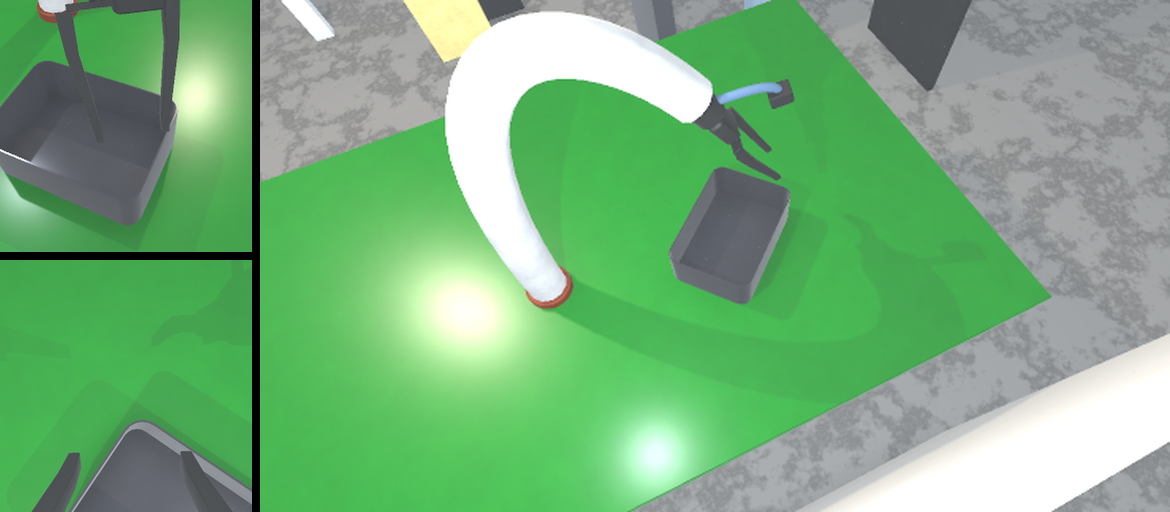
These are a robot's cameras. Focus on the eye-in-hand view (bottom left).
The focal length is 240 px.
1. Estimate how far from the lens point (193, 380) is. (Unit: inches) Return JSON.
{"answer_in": 13.0}
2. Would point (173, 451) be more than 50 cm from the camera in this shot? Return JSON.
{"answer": false}
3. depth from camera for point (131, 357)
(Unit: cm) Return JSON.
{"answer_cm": 33.8}
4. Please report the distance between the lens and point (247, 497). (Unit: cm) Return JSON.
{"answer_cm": 26.6}
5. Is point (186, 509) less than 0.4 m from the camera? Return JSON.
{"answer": true}
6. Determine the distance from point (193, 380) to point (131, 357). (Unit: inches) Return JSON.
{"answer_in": 3.6}
